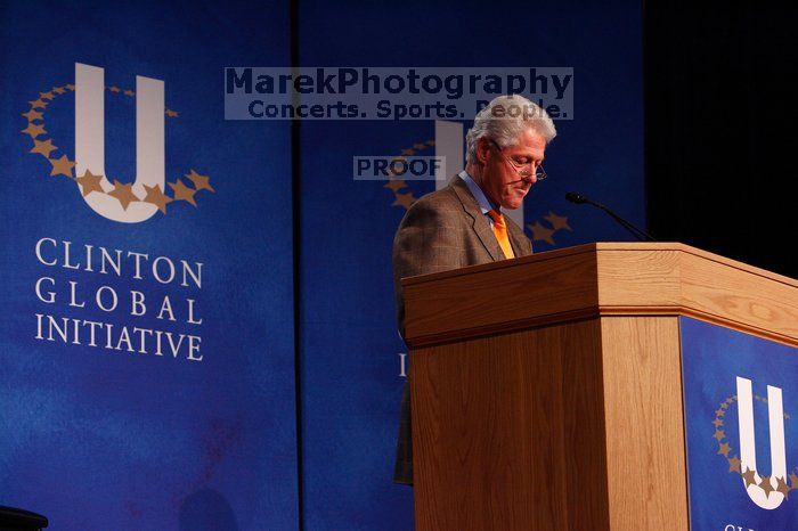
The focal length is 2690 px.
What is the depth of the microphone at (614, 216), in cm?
650.8
